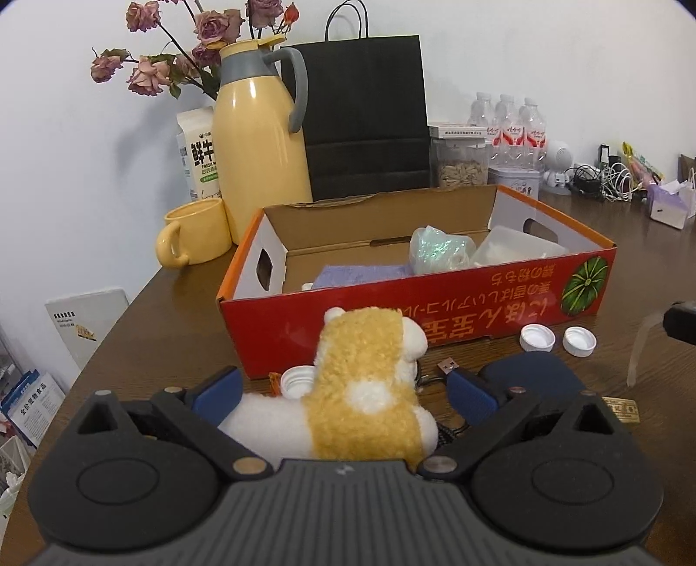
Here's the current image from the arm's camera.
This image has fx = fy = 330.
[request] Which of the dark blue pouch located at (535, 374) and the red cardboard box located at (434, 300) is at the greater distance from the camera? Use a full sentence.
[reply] Of the dark blue pouch located at (535, 374) and the red cardboard box located at (434, 300), the one farther from the camera is the red cardboard box.
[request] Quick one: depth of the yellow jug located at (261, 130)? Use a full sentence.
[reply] The distance from the camera to the yellow jug located at (261, 130) is 38.9 cm.
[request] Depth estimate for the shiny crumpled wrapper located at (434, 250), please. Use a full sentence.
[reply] In this image, the depth of the shiny crumpled wrapper located at (434, 250) is roughly 27.8 cm.
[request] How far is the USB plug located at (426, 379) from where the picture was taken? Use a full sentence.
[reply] Along the camera's viewing axis, the USB plug located at (426, 379) is 21.1 cm out.
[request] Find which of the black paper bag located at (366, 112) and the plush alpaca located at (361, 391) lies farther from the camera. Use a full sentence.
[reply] Of the black paper bag located at (366, 112) and the plush alpaca located at (361, 391), the camera is farther from the black paper bag.
